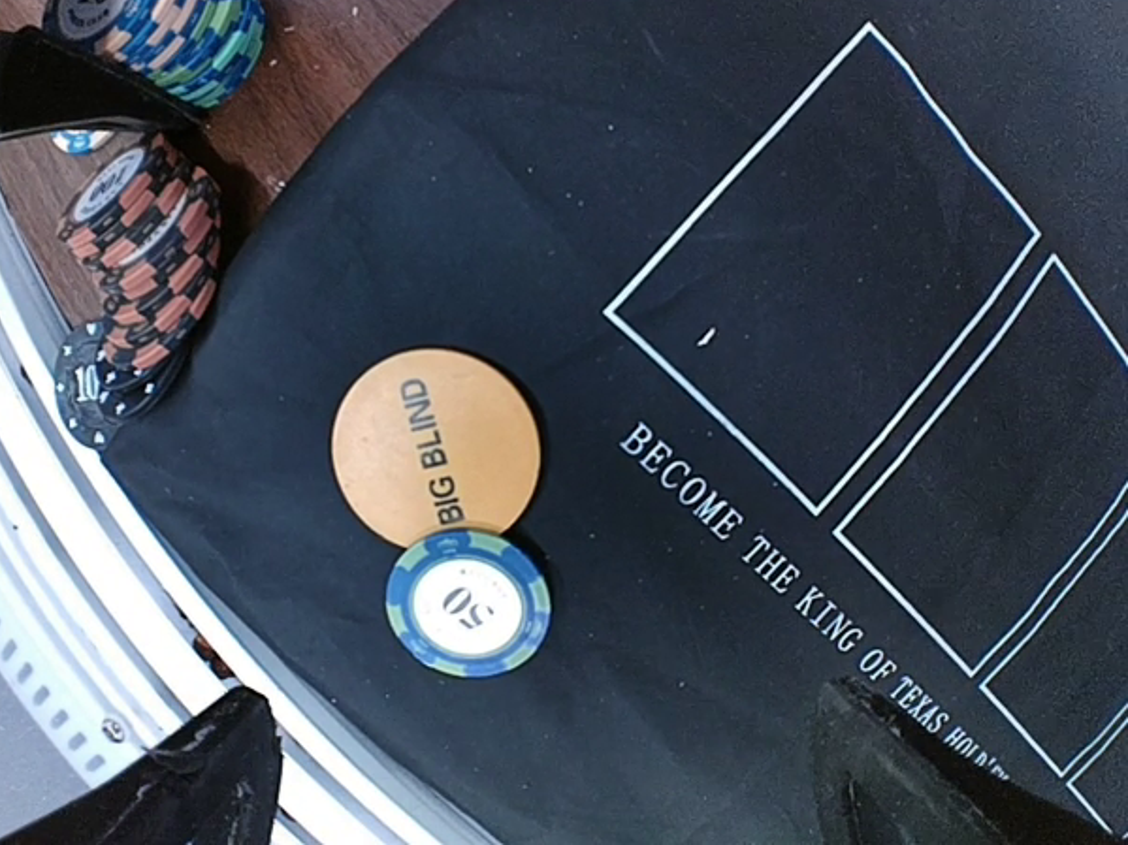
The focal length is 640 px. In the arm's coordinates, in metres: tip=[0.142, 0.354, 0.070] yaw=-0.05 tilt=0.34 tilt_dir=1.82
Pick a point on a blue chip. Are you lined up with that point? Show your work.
Blue chip: pixel (469, 599)
Going straight down, the gripper lands at: (567, 598)
Gap right in the picture ≈ -0.023 m
Gap up in the picture ≈ 0.001 m
Picture right, in the arm's axes = (cos(yaw), sin(yaw)) = (cos(-0.05), sin(-0.05)) = (0.999, -0.050)
Picture up, in the arm's axes = (-sin(yaw), cos(yaw)) = (0.050, 0.999)
Move = gap right × picture right + gap up × picture up = -0.023 × (0.999, -0.050) + 0.001 × (0.050, 0.999) = (-0.023, 0.002) m
New position = tip + move = (0.142, 0.354) + (-0.023, 0.002) = (0.119, 0.356) m
Length of the move = √((-0.023)² + 0.002²) = 0.023 m
Lined up (within 0.02 m)? 0.023 ≥ 0.02, so no
